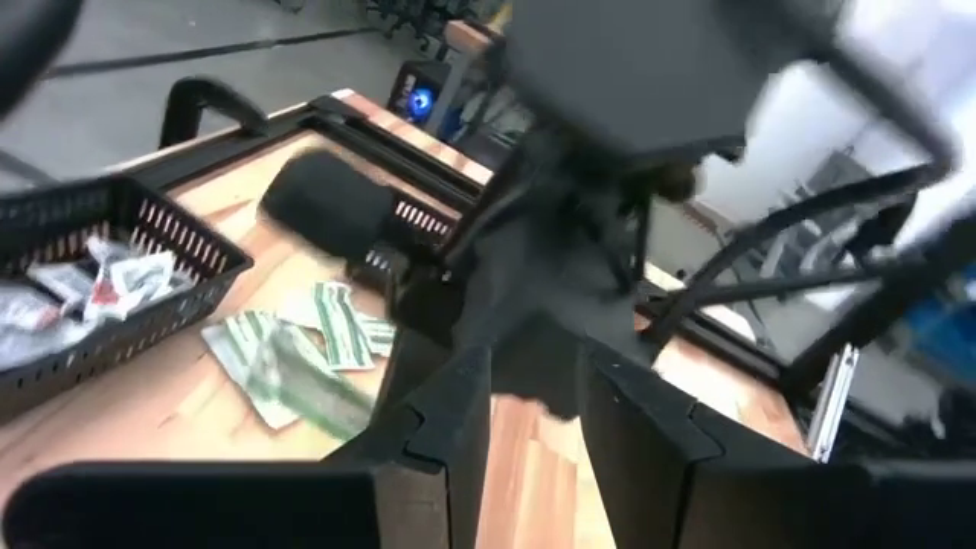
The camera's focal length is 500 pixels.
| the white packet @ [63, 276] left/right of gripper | left |
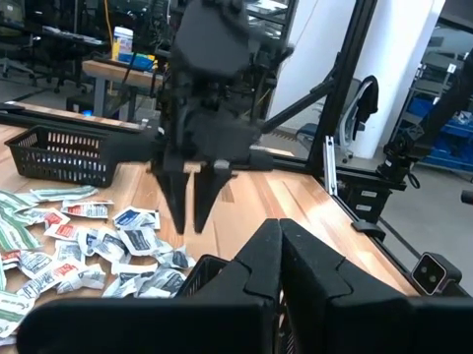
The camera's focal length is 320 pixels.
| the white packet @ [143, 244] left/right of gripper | left |
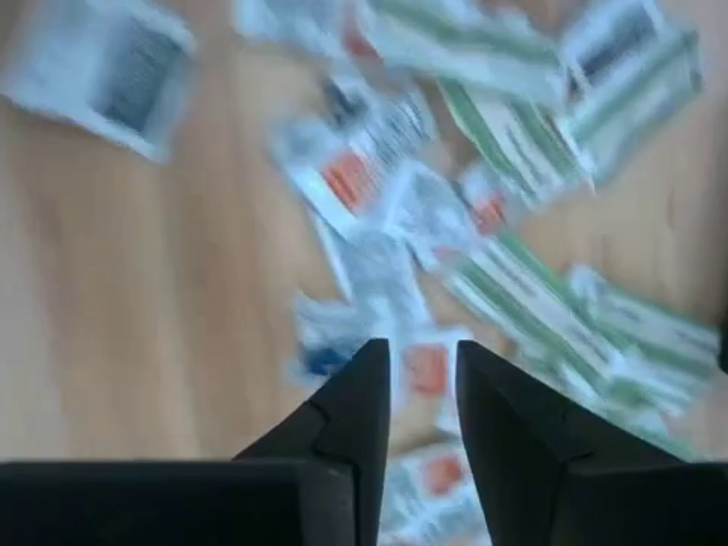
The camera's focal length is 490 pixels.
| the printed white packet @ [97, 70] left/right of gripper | left |
